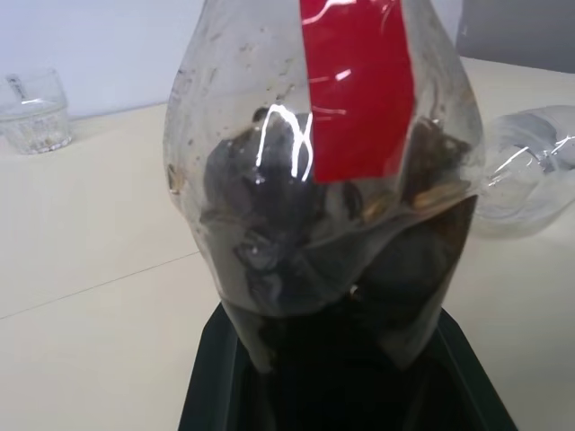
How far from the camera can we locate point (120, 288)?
20.7 cm

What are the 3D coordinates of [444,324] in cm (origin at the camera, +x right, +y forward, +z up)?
(3.1, 7.2, -2.2)

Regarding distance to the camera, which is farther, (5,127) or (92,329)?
(5,127)

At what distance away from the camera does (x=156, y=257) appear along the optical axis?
22.8 centimetres

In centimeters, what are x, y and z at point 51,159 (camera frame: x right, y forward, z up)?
(-26.4, 38.8, 6.4)

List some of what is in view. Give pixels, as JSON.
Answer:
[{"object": "bottle", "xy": [322, 180]}, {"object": "wine glass", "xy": [529, 171]}, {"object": "dark drink", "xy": [297, 269]}]

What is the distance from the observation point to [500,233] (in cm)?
22.3

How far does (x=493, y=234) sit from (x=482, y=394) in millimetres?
189

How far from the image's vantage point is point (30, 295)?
0.206 meters

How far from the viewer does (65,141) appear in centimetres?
42.0

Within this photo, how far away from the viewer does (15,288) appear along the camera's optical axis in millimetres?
212

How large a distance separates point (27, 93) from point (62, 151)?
3.35 inches

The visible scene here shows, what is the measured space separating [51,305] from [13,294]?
31 mm

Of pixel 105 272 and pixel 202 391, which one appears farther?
pixel 105 272

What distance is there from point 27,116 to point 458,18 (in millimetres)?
825

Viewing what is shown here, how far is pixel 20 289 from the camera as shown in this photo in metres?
0.211

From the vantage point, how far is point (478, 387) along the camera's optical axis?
6.1 cm
